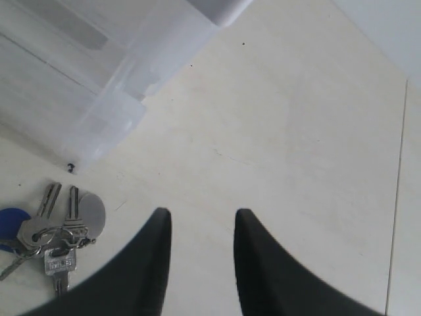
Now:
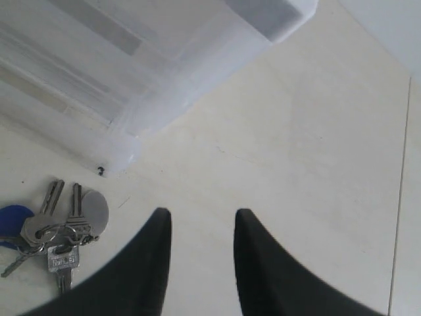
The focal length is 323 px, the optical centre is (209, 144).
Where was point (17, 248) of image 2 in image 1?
[14, 251]
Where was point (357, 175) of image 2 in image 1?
[354, 177]
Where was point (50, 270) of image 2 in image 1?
[47, 273]
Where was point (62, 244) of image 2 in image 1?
[59, 247]
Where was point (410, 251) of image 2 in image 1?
[406, 253]
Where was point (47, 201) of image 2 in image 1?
[44, 204]
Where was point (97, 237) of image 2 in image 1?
[93, 240]
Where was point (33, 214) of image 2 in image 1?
[29, 217]
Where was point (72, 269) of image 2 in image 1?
[69, 272]
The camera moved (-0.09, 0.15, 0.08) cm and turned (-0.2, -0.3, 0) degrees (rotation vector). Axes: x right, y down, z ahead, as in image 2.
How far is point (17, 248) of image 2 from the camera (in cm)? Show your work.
Same point in image 1: (14, 251)
Lens distortion: small
Without the rotation = (14, 251) rotated by (0.2, 0.3, 0) degrees = (17, 249)
Disparity in y = 249 - 248 = 1 px, too small to triangulate
Estimated depth ≈ 25.4 cm
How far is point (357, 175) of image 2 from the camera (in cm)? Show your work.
Same point in image 1: (354, 177)
Lens distortion: small
Without the rotation = (354, 177) rotated by (0.2, 0.3, 0) degrees = (356, 176)
Disparity in x = 356 - 357 = -1 px, too small to triangulate
Estimated depth ≈ 49.7 cm
